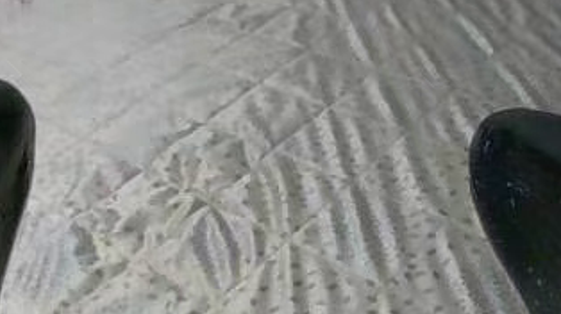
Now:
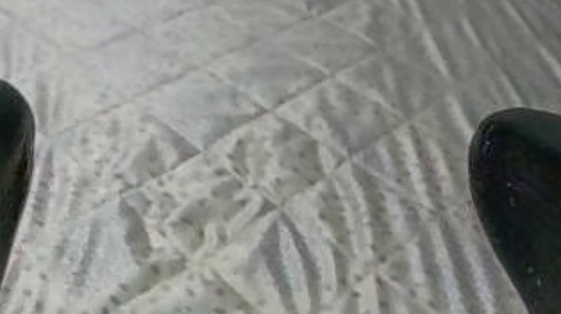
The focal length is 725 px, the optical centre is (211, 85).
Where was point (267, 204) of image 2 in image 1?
[198, 202]
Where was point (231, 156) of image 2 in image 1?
[167, 168]
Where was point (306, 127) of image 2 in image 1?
[234, 131]
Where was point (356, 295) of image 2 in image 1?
[272, 262]
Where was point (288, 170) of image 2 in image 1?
[215, 170]
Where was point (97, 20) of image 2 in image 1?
[54, 78]
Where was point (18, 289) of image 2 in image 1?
out of view
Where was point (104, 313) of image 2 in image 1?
out of view
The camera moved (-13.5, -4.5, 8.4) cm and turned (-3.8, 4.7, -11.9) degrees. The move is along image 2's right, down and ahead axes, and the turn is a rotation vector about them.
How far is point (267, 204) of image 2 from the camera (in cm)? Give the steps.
In image 1: (198, 202)
Lens distortion: small
Corrected for the turn = (198, 202) rotated by (3.8, -4.7, 11.9) degrees = (120, 143)
Shift in x = 120 − 267 = -147 px
Pixels from centre = 120 − 211 = -91 px
Depth = (focal length × move right − pixels from centre × move ahead) / shift = (725 × (-13.5) − (-91) × 8.4) / (-147) = (-9787.5 − (-764.4)) / (-147) = -9023.1 / (-147) = 61.4 cm
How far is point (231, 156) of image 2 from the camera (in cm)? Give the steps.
In image 1: (167, 168)
Lens distortion: small
Corrected for the turn = (167, 168) rotated by (3.8, -4.7, 11.9) degrees = (96, 103)
Shift in x = 96 − 231 = -135 px
Pixels from centre = 96 − 211 = -115 px
Depth = (focal length × move right − pixels from centre × move ahead) / shift = (725 × (-13.5) − (-115) × 8.4) / (-135) = (-9787.5 − (-966)) / (-135) = -8821.5 / (-135) = 65.3 cm
